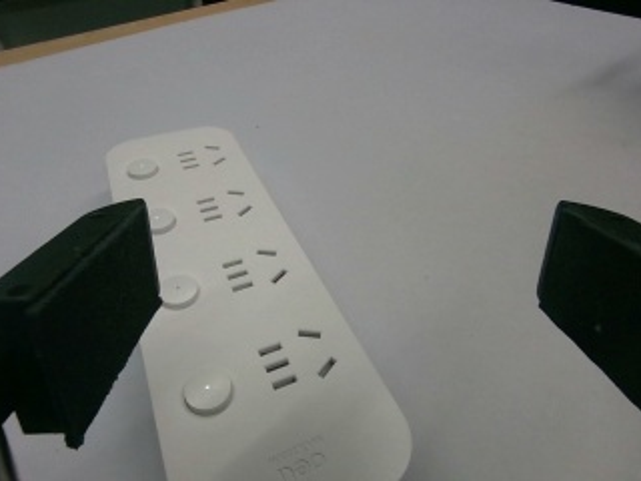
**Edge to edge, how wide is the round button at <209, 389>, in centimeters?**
1.4 centimeters

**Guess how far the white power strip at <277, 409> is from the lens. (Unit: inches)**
5.1 inches

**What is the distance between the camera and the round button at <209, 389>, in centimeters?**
13.2 centimeters

